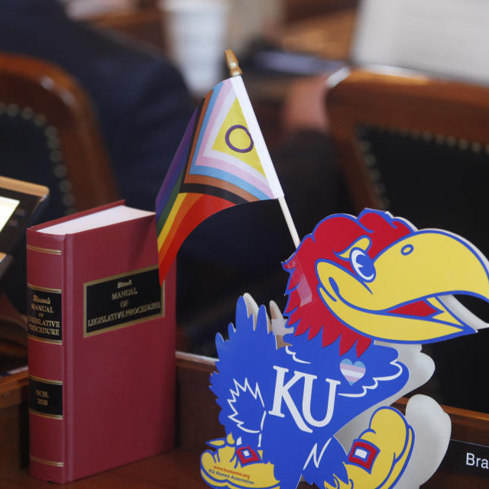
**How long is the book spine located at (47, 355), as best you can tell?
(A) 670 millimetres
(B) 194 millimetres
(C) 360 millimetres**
(B) 194 millimetres

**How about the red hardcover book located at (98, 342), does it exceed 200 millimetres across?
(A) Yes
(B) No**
(B) No

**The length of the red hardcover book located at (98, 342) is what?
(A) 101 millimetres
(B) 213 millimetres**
(B) 213 millimetres

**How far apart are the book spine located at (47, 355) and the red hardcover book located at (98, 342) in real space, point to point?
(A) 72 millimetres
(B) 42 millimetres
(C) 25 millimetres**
(B) 42 millimetres

